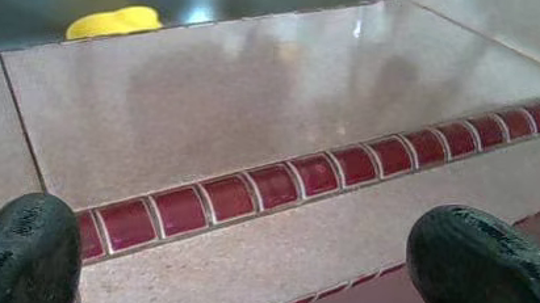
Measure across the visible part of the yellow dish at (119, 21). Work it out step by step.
True span ≈ 10.3 cm
Endpoints: (66, 30), (157, 15)
Apparent span = sqrt((157 - 66)^2 + (30 - 15)^2) = 92 px
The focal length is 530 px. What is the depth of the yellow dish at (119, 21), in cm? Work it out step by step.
Distance from the camera = focal length * true span / apparent span = 530 * 10.3 / 92 = 59.3 cm
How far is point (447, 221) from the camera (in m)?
0.09
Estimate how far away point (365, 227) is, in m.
0.24
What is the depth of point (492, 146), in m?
0.24
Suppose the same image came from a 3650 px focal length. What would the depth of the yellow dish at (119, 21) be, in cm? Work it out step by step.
Distance from the camera = focal length * true span / apparent span = 3650 * 10.3 / 92 = 408.6 cm
